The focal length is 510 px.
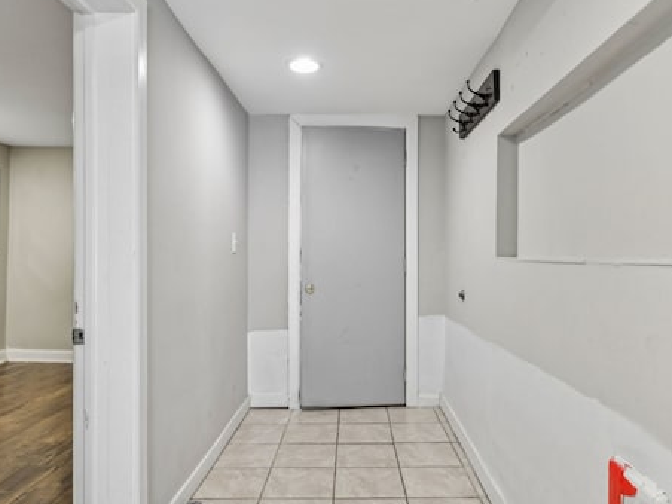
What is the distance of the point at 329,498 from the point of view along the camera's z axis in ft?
7.94

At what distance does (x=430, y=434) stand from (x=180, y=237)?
2062 mm

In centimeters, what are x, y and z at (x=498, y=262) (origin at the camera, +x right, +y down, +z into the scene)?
(77, 5, 237)

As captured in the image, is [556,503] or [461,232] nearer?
[556,503]

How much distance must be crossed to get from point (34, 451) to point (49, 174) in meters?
3.43

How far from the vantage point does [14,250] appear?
18.0 ft

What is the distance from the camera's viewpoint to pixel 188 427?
2.47 metres

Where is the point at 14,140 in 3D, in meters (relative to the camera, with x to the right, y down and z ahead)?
(-3.21, -1.11, 5.20)

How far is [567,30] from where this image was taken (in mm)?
1585

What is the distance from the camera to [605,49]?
1.36 meters

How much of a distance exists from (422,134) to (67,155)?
3.82m

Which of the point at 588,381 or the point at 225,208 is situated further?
the point at 225,208

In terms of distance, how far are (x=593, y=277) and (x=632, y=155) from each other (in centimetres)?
36

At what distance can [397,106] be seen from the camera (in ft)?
11.9

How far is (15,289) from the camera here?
548cm

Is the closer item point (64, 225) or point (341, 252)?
point (341, 252)

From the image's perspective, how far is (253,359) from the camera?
3.88 m

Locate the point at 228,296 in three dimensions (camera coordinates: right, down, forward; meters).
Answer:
(-0.69, 0.29, 3.29)

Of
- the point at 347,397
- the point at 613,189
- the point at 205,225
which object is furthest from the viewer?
the point at 347,397

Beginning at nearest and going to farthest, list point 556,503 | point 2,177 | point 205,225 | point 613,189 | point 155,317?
1. point 613,189
2. point 556,503
3. point 155,317
4. point 205,225
5. point 2,177

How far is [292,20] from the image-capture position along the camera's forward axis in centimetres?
231

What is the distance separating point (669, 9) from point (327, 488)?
236 cm

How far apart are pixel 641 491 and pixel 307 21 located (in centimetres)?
215
